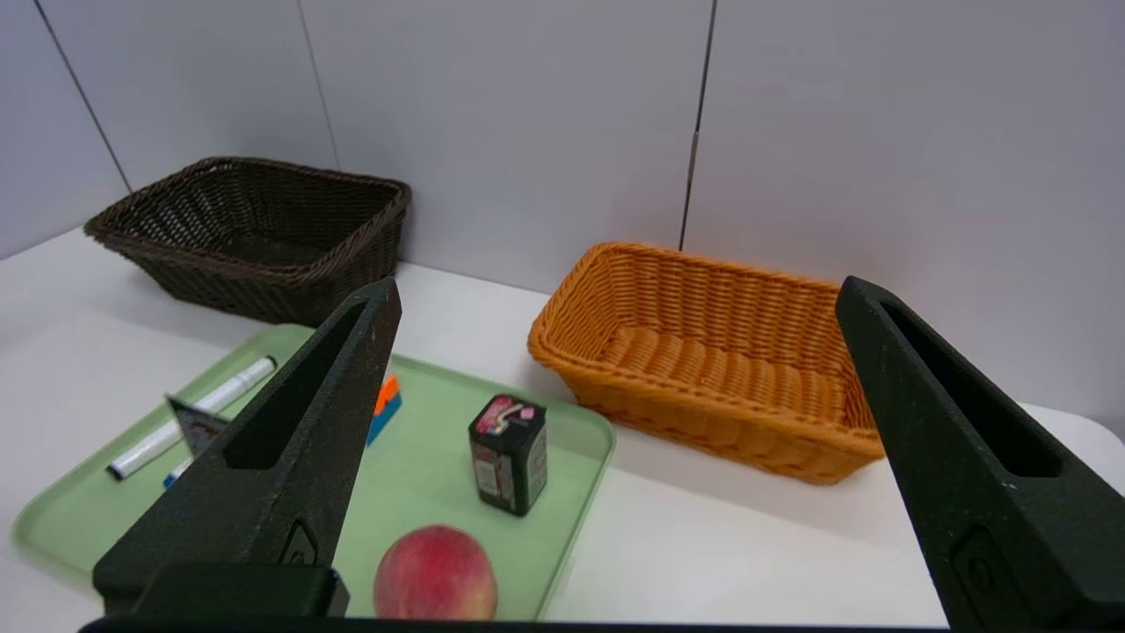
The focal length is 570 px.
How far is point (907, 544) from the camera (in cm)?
40.5
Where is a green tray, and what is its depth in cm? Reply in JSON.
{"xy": [416, 489], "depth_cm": 43.8}
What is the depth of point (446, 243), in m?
0.655
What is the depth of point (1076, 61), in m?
0.365
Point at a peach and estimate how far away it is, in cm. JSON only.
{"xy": [435, 581], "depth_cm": 30.9}
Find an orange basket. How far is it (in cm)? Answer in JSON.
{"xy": [689, 341], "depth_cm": 56.3}
